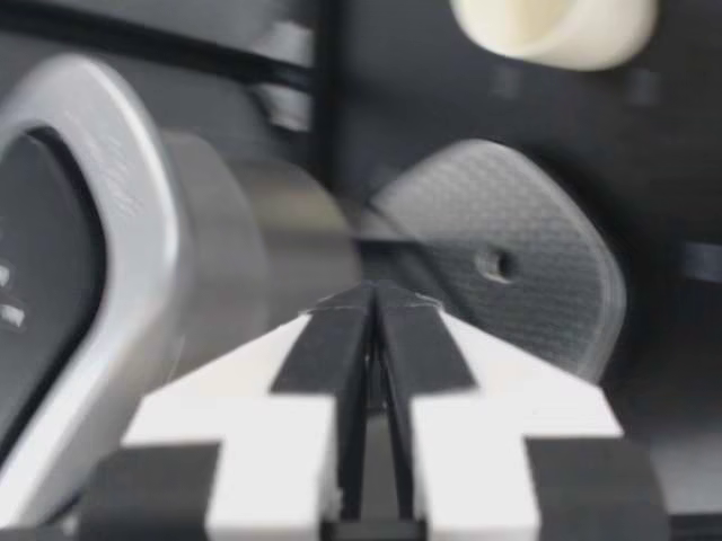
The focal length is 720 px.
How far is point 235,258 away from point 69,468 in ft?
0.252

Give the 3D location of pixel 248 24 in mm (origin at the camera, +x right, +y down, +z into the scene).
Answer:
(-94, -170, 504)

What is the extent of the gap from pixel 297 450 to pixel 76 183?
18.5 cm

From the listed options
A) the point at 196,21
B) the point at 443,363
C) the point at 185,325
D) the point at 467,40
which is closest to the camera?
the point at 443,363

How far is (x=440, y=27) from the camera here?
15.49 inches

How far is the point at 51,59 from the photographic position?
413mm

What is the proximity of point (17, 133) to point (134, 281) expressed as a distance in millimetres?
84

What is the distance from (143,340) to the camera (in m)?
0.196

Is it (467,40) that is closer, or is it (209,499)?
(209,499)

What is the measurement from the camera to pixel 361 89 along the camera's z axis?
446mm

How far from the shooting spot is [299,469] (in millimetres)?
57

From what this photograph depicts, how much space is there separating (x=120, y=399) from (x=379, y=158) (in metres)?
0.267

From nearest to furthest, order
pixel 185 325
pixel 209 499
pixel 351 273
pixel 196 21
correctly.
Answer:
pixel 209 499, pixel 185 325, pixel 351 273, pixel 196 21

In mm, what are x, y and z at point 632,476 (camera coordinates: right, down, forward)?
(19, 16, 56)

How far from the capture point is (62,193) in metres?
0.220

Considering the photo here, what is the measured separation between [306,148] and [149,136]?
0.306m

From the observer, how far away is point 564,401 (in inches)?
2.65

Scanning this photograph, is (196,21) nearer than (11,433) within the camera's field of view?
No

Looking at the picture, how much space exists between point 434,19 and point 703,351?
8.91 inches

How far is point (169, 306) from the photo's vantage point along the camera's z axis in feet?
0.637

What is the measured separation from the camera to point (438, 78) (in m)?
0.396

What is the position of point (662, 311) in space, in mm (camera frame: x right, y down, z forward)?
(116, 19, 298)
